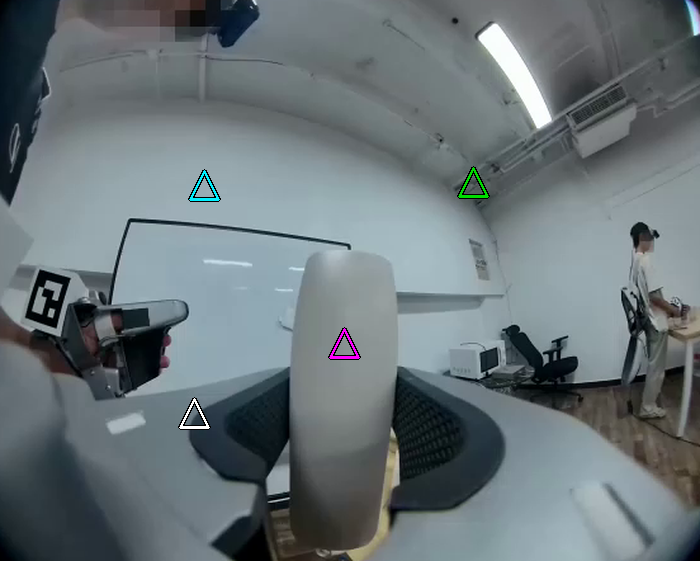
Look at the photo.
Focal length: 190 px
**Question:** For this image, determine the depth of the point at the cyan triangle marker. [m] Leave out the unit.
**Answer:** 0.96

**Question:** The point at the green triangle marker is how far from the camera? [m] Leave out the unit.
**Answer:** 2.52

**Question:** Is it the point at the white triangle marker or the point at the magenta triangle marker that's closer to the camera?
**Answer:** point at the white triangle marker

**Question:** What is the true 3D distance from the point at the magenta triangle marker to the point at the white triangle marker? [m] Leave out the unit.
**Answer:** 0.06

